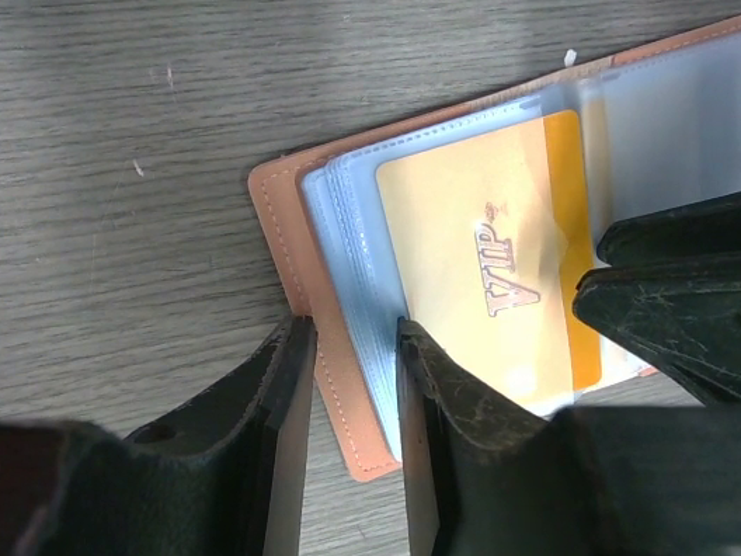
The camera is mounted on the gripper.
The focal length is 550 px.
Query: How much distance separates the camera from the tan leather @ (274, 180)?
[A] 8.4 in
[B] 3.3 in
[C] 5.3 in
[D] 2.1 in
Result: C
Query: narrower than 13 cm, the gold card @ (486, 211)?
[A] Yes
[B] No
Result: A
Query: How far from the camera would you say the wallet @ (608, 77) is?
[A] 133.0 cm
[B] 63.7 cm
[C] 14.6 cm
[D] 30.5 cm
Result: C
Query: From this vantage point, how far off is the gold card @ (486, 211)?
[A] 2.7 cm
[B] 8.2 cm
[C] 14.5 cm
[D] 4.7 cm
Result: C
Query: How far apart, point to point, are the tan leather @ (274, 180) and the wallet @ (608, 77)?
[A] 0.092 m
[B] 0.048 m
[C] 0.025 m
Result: A
